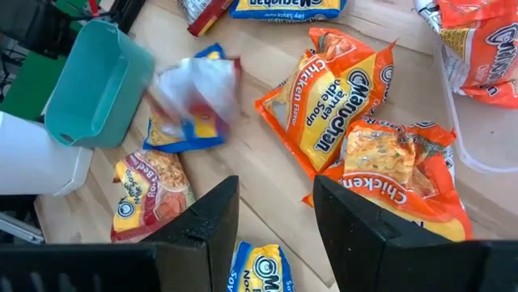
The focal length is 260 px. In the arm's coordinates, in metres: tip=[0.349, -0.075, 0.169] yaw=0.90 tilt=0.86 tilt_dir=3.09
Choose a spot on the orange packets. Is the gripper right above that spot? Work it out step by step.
Orange packets: at (340, 89)
Going straight down, the gripper lands at: (369, 210)
Gap right in the picture ≈ -0.001 m
Gap up in the picture ≈ 0.101 m
Picture right, in the arm's axes = (cos(yaw), sin(yaw)) = (cos(0.90), sin(0.90)) = (0.622, 0.783)
Picture up, in the arm's axes = (-sin(yaw), cos(yaw)) = (-0.783, 0.622)
Move = gap right * picture right + gap up * picture up = -0.001 * (0.622, 0.783) + 0.101 * (-0.783, 0.622) = (-0.080, 0.062) m
New position = tip + move = (0.349, -0.075) + (-0.080, 0.062) = (0.269, -0.013) m
Distance to move = sqrt((-0.080)^2 + 0.062^2) = 0.101 m
Lined up (within 0.02 m)? 0.101 >= 0.02, so no
